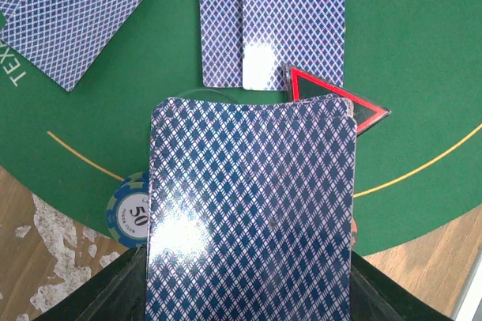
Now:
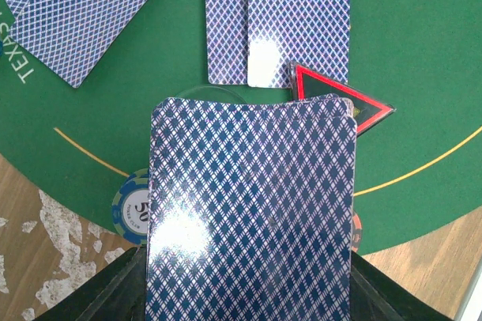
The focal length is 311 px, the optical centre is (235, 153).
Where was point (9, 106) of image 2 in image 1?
[1, 109]
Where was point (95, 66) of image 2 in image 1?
[88, 68]
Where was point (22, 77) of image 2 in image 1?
[14, 80]
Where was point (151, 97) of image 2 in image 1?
[145, 100]
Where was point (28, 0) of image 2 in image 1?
[19, 2]
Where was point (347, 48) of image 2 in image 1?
[342, 50]
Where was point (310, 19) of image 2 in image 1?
[305, 21]
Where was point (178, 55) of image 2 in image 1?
[173, 58]
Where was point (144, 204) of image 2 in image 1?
[139, 208]
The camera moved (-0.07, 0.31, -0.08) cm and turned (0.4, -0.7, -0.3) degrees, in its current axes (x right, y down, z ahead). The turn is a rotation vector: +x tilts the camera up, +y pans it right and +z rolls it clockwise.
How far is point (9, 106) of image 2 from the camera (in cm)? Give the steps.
Same point in image 1: (1, 109)
Lens distortion: small
Corrected for the turn = (1, 109) rotated by (-0.4, 0.7, 0.3) degrees = (7, 110)
Disparity in y = 110 - 106 = 4 px, too small to triangulate
Estimated depth ~ 19.9 cm
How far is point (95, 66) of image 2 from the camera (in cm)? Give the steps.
Same point in image 1: (88, 68)
Lens distortion: small
Corrected for the turn = (88, 68) rotated by (-0.4, 0.7, 0.3) degrees = (93, 70)
Disparity in y = 70 - 66 = 4 px, too small to triangulate
Estimated depth ~ 19.7 cm
